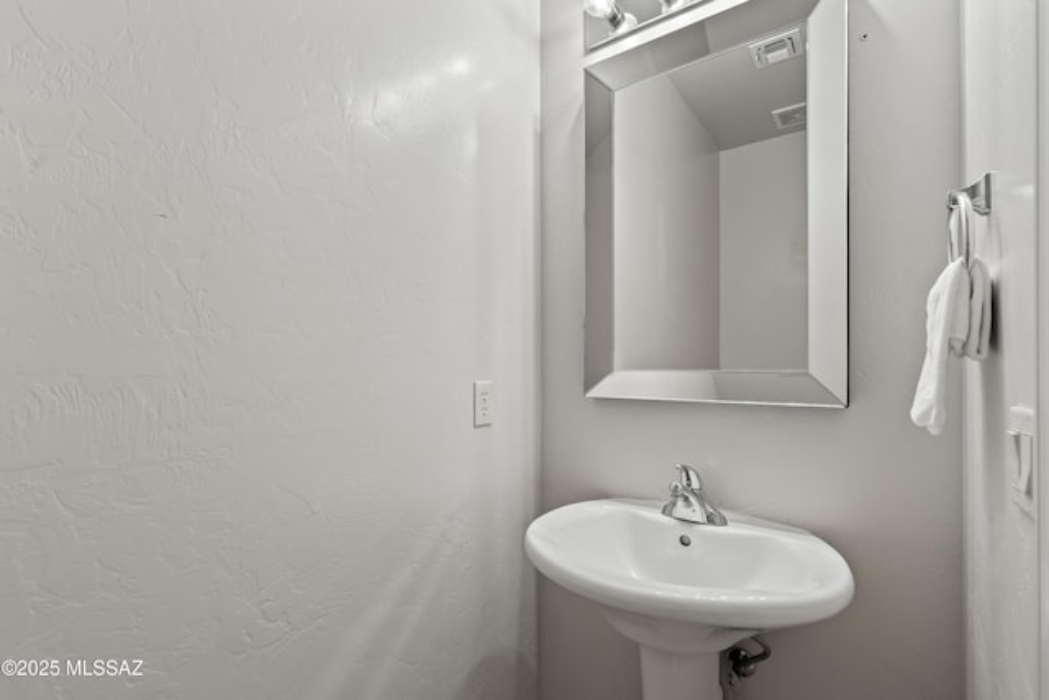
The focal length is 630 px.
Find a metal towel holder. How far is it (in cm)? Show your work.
Pixel: (977, 207)
Endpoints: (951, 261), (985, 172)
Apparent size = sqrt((985 - 951)**2 + (261 - 172)**2) = 95 px
Real size ~ 14.0 cm
Depth = focal length * real size / apparent size = 630 * 14.0 / 95 = 92.8 cm
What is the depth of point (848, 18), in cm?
121.5
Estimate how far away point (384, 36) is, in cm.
120.7
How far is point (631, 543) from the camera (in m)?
1.347
